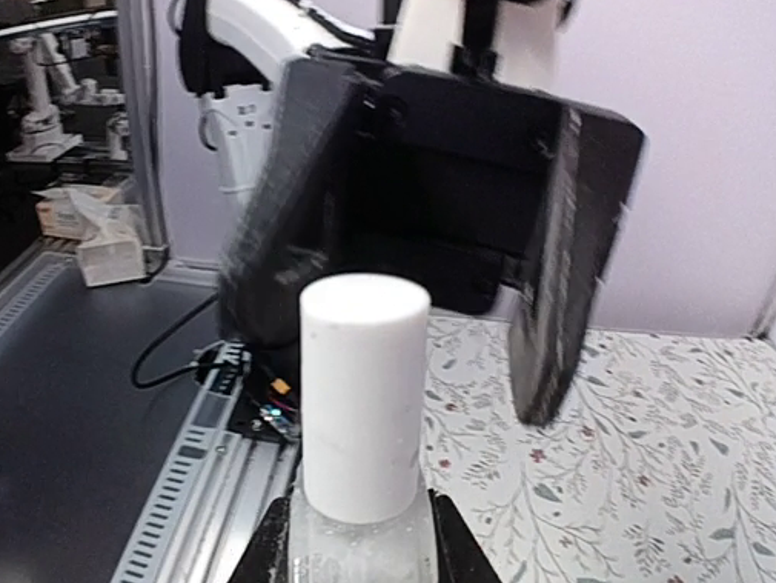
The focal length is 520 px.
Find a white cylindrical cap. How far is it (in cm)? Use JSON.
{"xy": [364, 322], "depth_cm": 5.4}
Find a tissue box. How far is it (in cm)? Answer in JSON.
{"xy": [62, 222], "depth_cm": 84.3}
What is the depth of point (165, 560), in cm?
39.1
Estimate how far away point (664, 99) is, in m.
0.58
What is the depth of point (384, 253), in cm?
15.1
